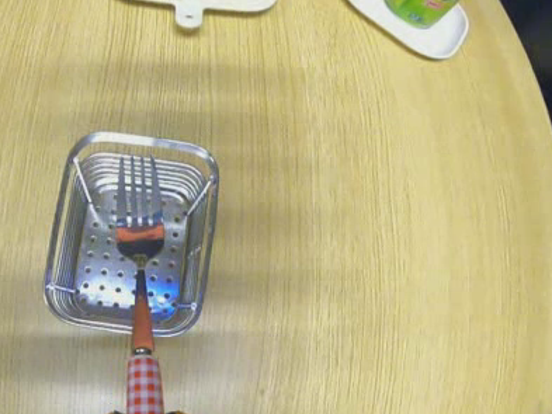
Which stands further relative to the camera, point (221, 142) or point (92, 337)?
point (221, 142)

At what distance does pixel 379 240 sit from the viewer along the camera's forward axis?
0.344 meters

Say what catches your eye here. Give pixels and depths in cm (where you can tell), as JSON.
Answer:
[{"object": "wire cutlery holder", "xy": [94, 275]}, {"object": "tabletop", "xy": [361, 271], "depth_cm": 33.3}]

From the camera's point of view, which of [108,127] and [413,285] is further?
[413,285]

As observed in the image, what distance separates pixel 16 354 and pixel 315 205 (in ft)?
0.790

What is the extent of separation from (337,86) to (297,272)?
181 millimetres

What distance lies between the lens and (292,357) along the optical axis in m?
0.301

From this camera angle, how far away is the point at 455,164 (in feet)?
1.272

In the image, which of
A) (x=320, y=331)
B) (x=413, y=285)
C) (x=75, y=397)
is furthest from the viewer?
(x=413, y=285)

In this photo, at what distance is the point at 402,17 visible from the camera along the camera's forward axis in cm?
41.1

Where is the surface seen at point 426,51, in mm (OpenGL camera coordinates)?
(155, 170, -409)

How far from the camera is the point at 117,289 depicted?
0.258m

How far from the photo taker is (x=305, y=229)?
32.9 centimetres

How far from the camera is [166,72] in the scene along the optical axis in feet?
1.107

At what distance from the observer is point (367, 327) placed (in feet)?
1.058

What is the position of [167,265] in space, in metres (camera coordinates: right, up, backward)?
(-0.067, -0.042, -0.281)

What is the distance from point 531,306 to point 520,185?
12.8 cm

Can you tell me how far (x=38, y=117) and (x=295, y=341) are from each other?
10.33 inches
